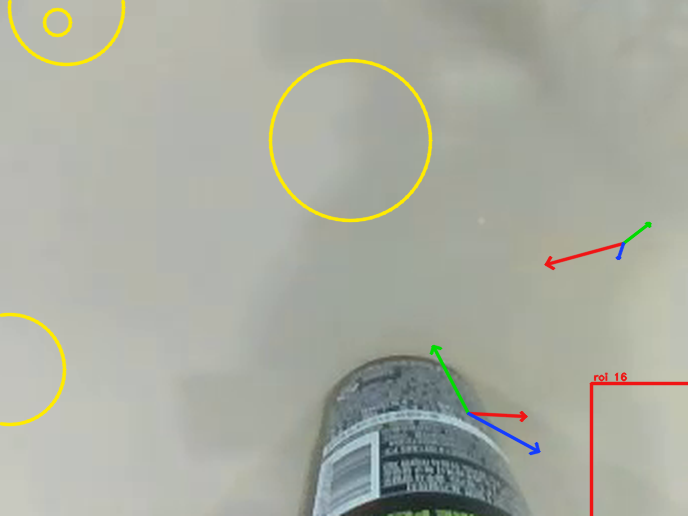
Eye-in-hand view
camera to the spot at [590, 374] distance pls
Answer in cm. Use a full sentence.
The camera is separated from the spot at [590, 374] by 22.7 cm.
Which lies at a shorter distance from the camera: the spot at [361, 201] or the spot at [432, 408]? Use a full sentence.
Between the spot at [432, 408] and the spot at [361, 201], the nearer to the camera turns out to be the spot at [432, 408].
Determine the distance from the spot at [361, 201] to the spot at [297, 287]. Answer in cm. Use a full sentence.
The distance separating the spot at [361, 201] and the spot at [297, 287] is roughly 3.3 cm.
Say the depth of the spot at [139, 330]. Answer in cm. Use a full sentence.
The camera is separated from the spot at [139, 330] by 23.0 cm.
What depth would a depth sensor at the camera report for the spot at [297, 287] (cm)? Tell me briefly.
The depth of the spot at [297, 287] is 22.7 cm.
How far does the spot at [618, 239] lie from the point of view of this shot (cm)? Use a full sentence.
From where the picture was taken, the spot at [618, 239] is about 22.1 cm away.
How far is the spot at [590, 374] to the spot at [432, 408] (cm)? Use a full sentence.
Measured point to point, the spot at [590, 374] and the spot at [432, 408] are 8.1 cm apart.
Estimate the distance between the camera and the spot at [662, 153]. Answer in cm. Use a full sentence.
From the lens, the spot at [662, 153] is about 21.7 cm away.
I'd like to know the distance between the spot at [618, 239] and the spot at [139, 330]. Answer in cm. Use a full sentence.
The straight-line distance between the spot at [618, 239] and the spot at [139, 330] is 15.8 cm.
